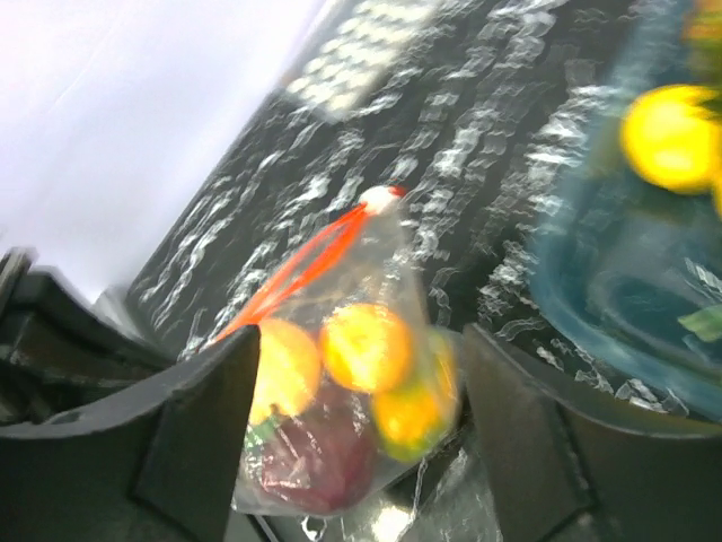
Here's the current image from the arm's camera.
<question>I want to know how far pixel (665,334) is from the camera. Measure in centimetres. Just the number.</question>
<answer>32.7</answer>
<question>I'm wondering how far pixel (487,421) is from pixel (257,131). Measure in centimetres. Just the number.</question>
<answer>69.2</answer>
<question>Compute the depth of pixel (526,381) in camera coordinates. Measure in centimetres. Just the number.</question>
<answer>9.4</answer>
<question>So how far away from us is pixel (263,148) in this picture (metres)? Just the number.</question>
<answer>0.694</answer>
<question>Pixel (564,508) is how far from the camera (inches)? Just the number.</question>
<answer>3.0</answer>
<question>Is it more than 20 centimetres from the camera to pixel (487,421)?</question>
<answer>no</answer>
